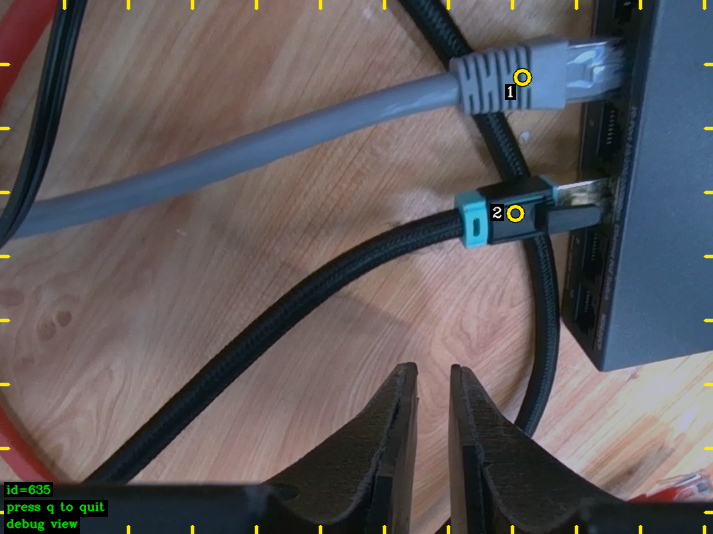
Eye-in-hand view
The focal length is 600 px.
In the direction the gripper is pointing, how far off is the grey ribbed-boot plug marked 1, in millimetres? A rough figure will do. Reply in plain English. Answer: It's 31mm.
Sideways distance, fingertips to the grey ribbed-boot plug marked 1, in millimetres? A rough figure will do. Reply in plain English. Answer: Looks like 18mm to the right.
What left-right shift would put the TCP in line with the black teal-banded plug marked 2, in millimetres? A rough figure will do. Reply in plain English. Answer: About 19mm to the right.
